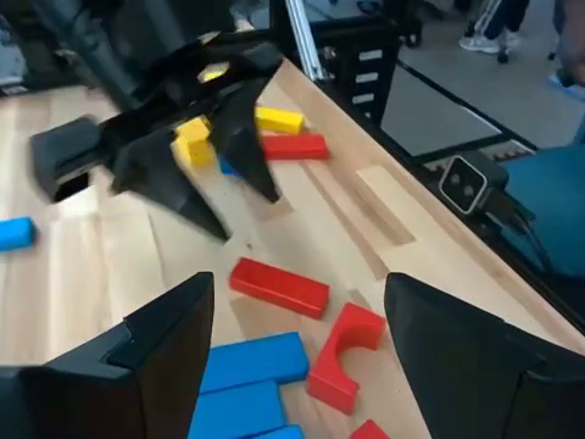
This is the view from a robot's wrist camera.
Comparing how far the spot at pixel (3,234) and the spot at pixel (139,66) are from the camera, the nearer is the spot at pixel (139,66).
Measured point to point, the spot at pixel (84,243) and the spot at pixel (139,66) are 0.188 m apart.
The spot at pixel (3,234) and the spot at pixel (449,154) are 1.895 m apart.
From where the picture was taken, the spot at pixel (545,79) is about 2.530 m away.
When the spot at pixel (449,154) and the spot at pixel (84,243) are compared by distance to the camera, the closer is the spot at pixel (84,243).
